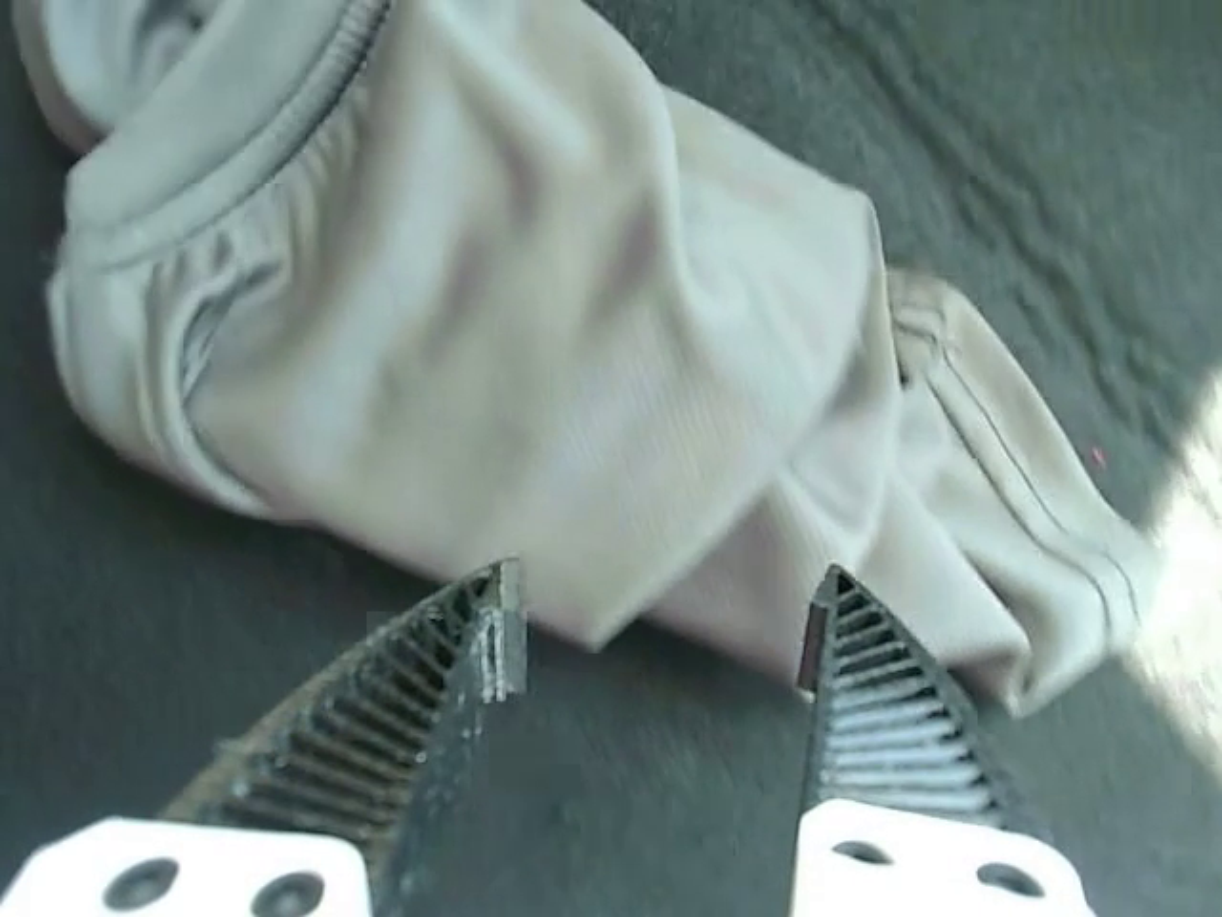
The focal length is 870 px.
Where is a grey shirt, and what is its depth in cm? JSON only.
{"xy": [535, 327], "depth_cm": 15.7}
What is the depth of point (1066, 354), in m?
0.186
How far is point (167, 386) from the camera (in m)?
0.161
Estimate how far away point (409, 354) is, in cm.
16.1
